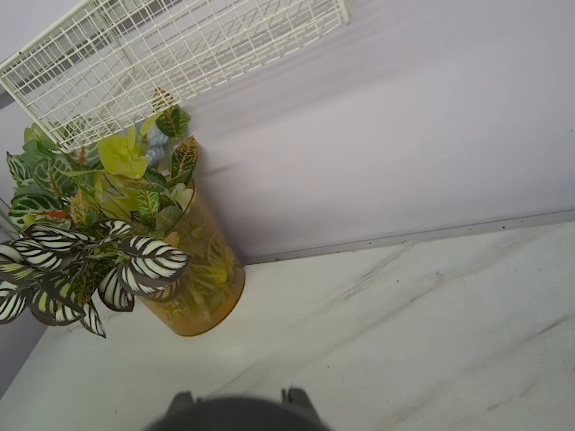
distance from camera to point 36,389: 58.5 centimetres
point 12,25 camera distance: 42.2 centimetres
true distance point 510,95 to point 266,134: 25.8 centimetres
point 266,134 distance from lens: 47.3 centimetres
depth reading for point 22,179: 44.4 centimetres
depth of point 510,95: 39.7 centimetres
